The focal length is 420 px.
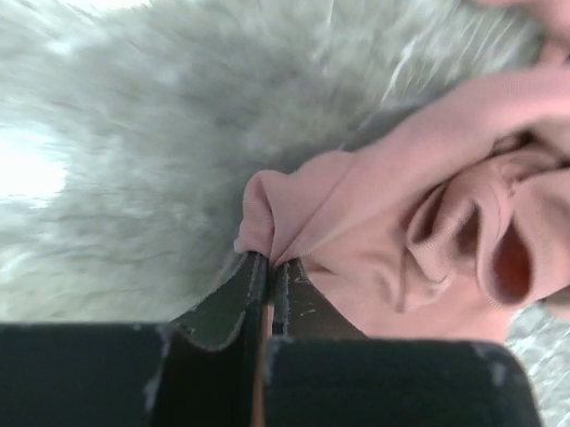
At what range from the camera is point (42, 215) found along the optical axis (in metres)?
0.14

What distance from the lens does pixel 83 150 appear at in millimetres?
140

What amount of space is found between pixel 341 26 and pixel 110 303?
0.443 ft

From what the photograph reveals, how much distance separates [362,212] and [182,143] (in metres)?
0.07

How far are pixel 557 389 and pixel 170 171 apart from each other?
0.30 meters

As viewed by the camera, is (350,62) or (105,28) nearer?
(105,28)

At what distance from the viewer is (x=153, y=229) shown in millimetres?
157

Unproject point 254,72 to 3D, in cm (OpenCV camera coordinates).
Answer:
(-1.1, -5.0, 14.8)

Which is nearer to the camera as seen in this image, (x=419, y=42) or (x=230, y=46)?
(x=230, y=46)

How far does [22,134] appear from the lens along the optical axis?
5.22 inches

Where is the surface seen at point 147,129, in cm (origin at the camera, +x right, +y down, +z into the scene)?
(-4.7, -2.9, 14.4)

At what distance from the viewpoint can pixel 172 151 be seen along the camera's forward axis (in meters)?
0.15

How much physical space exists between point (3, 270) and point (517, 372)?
161 mm

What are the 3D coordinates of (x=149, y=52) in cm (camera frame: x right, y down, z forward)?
(-4.4, -5.2, 13.6)

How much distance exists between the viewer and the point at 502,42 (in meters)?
0.18

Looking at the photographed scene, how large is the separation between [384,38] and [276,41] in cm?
4.3

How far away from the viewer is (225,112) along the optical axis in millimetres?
150

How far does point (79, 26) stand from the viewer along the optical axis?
12.7 centimetres

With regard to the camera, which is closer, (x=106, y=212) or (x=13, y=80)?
(x=13, y=80)

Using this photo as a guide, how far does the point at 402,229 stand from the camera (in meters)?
0.17

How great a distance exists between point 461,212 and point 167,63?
118 millimetres
